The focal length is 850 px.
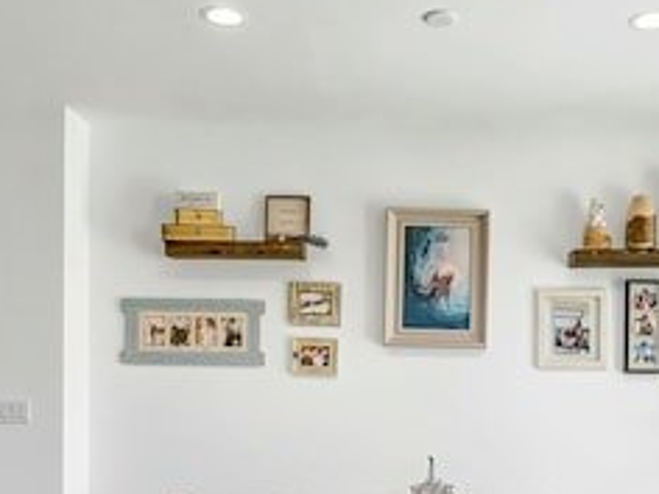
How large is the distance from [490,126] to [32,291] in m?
2.54

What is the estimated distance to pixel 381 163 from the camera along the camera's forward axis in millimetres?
4772

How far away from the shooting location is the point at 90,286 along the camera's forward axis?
4.82 m

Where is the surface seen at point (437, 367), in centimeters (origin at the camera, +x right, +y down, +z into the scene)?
(60, 67, 459)

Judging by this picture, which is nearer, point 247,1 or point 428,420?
point 247,1

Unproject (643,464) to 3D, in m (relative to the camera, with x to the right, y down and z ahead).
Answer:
(1.72, 1.18, 4.37)

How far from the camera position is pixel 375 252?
4.71 m

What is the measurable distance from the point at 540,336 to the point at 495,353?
0.26 meters

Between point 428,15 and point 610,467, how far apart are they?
101 inches

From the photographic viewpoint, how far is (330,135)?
15.8 ft

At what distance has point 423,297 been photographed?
4.61m

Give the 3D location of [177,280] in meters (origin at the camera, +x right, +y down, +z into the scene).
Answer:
(-0.81, 0.21, 4.80)

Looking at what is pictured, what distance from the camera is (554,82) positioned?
4.01 metres

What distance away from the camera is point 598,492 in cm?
436

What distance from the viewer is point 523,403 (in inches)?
177

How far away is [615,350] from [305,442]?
5.82 ft

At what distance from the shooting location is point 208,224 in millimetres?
4613

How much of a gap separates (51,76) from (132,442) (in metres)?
1.89

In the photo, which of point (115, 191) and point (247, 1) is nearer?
point (247, 1)

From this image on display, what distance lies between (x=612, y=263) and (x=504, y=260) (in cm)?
58
